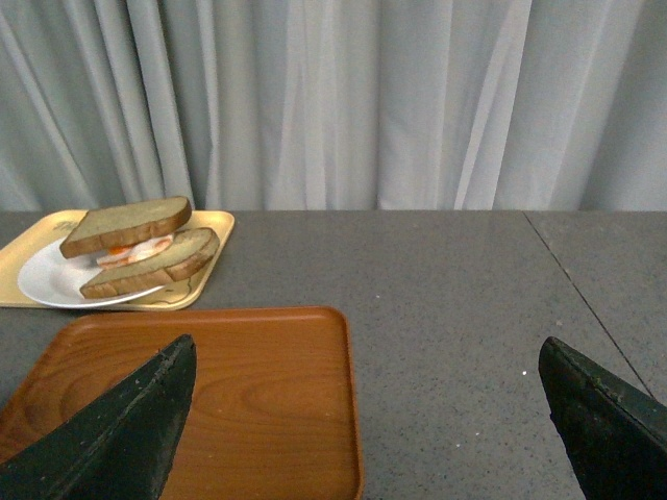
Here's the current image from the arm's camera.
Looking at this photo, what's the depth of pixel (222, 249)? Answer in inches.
23.3in.

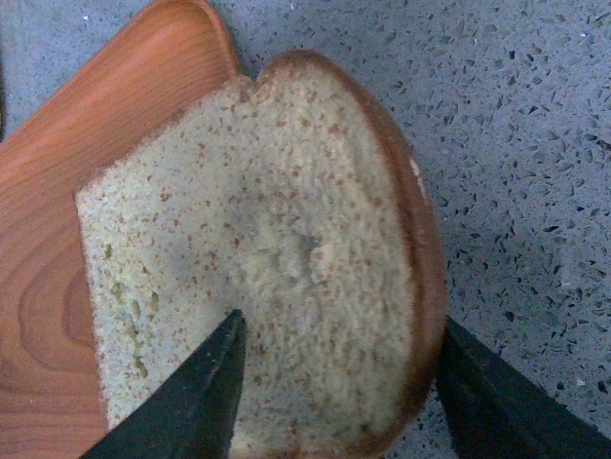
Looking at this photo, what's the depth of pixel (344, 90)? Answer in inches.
3.6in.

